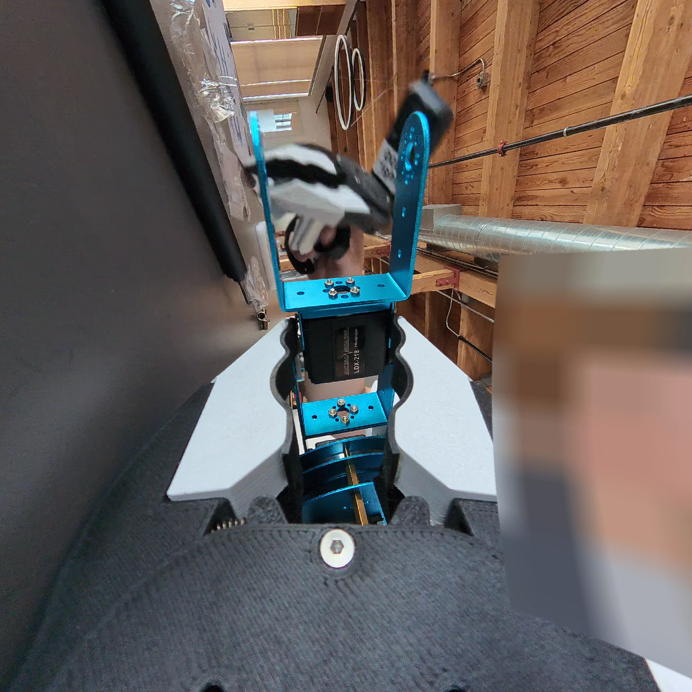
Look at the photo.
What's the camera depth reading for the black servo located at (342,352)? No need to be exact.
About 14 cm.

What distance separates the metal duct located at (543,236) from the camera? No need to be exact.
About 195 cm.

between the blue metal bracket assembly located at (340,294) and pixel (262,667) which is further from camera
The blue metal bracket assembly located at (340,294).

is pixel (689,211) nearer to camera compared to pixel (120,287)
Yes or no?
No.

